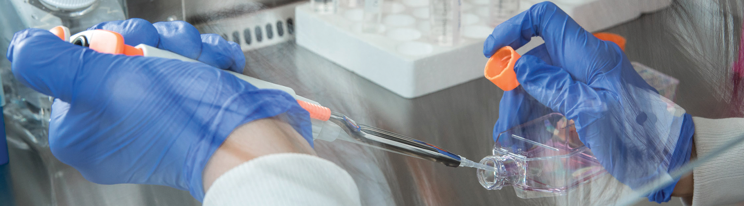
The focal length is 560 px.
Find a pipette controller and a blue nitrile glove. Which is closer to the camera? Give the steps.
Pipette controller: at (317, 112), depth ≈ 32.9 cm
Blue nitrile glove: at (146, 102), depth ≈ 28.0 cm
Compare the depths: 28.0 < 32.9
Closer: blue nitrile glove
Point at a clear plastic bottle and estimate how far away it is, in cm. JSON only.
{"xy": [539, 159], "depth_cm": 40.2}
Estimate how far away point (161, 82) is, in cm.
28.9
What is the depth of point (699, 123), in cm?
32.7
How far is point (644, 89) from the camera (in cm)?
32.1
